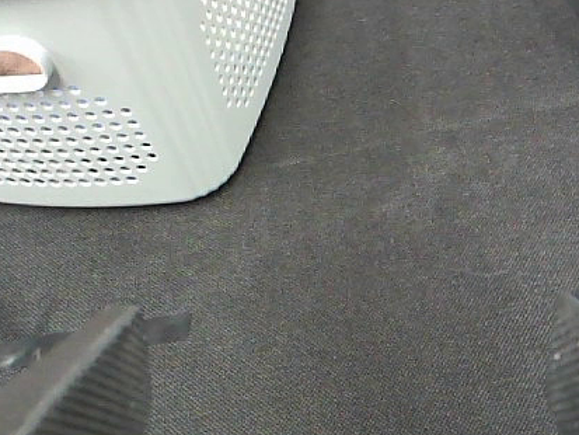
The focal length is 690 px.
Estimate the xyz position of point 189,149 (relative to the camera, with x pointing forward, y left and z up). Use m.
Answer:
(0.416, 0.059, 0.041)

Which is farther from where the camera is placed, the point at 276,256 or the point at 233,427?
the point at 276,256

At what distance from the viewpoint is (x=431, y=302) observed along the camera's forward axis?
1.273 feet

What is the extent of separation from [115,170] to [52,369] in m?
0.34

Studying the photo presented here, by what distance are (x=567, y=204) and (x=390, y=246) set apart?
0.11 meters

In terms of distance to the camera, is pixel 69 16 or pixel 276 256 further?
pixel 276 256

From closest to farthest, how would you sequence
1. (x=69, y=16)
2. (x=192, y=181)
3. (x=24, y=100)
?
1. (x=69, y=16)
2. (x=24, y=100)
3. (x=192, y=181)

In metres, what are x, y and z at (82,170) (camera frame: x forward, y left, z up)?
(0.433, 0.126, 0.029)

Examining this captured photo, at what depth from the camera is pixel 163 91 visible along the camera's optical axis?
1.238ft

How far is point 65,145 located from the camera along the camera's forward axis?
414 millimetres

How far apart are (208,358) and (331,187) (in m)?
0.13

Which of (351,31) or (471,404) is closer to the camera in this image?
(471,404)

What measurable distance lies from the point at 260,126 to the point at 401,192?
0.388ft

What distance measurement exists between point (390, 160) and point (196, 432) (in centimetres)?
20.3

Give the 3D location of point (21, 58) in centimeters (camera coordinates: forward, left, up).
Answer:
(36.3, 13.6, 8.2)

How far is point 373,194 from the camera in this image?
43.8cm

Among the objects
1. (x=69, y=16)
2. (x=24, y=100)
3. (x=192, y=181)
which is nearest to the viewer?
(x=69, y=16)

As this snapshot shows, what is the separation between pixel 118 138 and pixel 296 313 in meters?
0.14

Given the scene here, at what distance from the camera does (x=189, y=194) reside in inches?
17.65

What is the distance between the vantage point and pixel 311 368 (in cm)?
37.9

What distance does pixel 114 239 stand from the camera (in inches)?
17.90

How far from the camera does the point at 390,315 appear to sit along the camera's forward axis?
0.39 metres

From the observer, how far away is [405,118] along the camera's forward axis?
1.545ft
